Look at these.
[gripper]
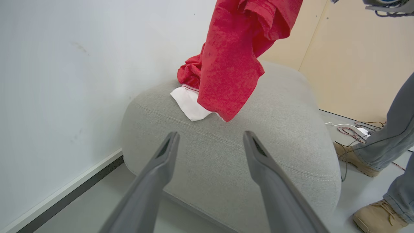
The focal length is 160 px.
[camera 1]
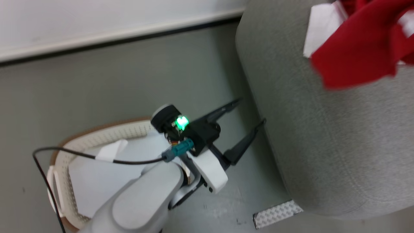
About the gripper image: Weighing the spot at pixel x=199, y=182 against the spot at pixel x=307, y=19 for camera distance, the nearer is the spot at pixel x=199, y=182.
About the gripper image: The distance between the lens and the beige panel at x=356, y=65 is 109.0 centimeters.
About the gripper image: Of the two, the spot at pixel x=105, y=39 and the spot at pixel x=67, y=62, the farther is the spot at pixel x=105, y=39.
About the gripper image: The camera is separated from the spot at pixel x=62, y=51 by 33.1 centimeters.
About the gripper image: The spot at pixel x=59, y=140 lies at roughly 38.4 centimeters from the camera.
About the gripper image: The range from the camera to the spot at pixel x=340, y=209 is 56.5 centimeters.
